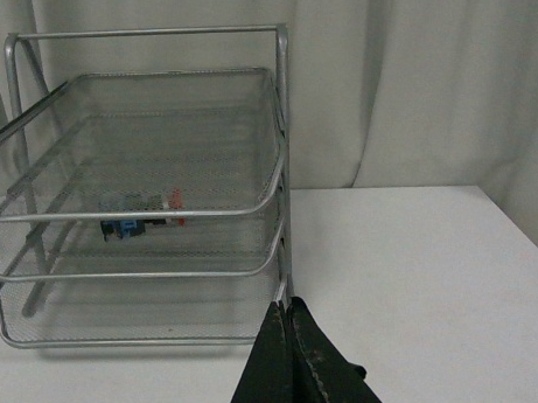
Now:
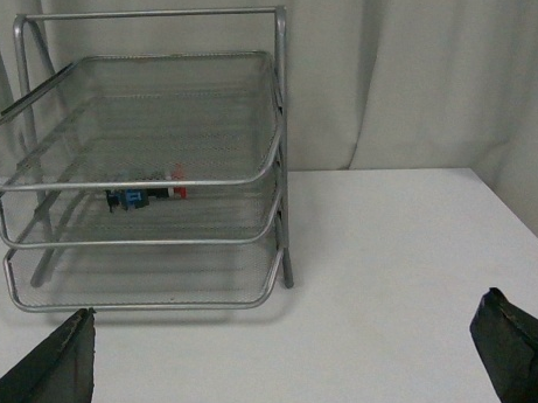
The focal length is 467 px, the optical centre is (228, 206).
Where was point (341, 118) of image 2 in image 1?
[344, 136]
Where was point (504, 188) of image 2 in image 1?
[514, 207]
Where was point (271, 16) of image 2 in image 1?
[272, 34]
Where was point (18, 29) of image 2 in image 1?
[9, 49]
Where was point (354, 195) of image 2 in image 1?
[358, 215]
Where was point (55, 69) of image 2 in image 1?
[48, 88]
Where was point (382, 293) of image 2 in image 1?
[390, 323]
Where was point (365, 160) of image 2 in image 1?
[370, 178]
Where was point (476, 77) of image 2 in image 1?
[484, 94]
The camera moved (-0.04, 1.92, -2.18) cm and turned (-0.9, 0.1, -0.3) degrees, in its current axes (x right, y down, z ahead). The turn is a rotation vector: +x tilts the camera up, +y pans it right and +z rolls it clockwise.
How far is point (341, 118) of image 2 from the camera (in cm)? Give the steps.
In image 1: (344, 136)
Lens distortion: small
With the camera's turn undone = (344, 136) rotated by (0.9, -0.1, 0.3) degrees = (344, 129)
Shift in y = 129 - 118 = 11 px
Pixels from centre = 129 - 206 = -77 px
Depth = (focal length · move down - pixels from centre · move ahead) / shift = (467 · 1.92 - (-77) · (-2.18)) / 11 = (896.64 - 167.86) / 11 = 728.78 / 11 = 66.3 cm
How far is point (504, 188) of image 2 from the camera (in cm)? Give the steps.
In image 1: (514, 207)
Lens distortion: small
With the camera's turn undone = (514, 207) rotated by (0.9, -0.1, 0.3) degrees = (513, 201)
Shift in y = 201 - 188 = 13 px
Pixels from centre = 201 - 206 = -5 px
Depth = (focal length · move down - pixels from centre · move ahead) / shift = (467 · 1.92 - (-5) · (-2.18)) / 13 = (896.64 - 10.9) / 13 = 885.74 / 13 = 68.1 cm
